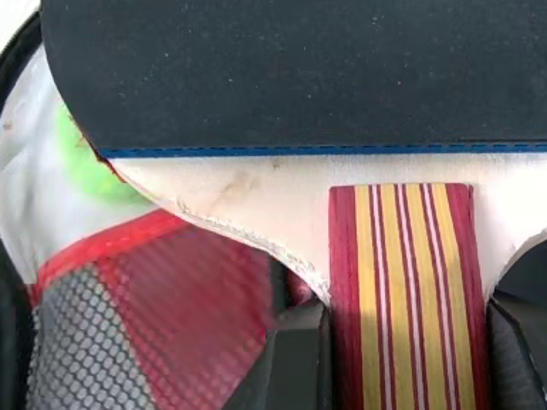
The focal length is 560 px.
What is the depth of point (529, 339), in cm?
7.4
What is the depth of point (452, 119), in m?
0.10
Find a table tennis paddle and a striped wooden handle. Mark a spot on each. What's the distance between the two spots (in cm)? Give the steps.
Table tennis paddle: pixel (385, 36), depth ≈ 10.5 cm
Striped wooden handle: pixel (402, 346), depth ≈ 8.1 cm
Offset in the image plane ≈ 5.5 cm
Depth offset = 10.5 - 8.1 = 2.4 cm
Straight-line distance = sqrt(offset in the image plane^2 + depth offset^2) = sqrt(5.5^2 + 2.4^2) = 6.0 cm
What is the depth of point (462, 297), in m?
0.09
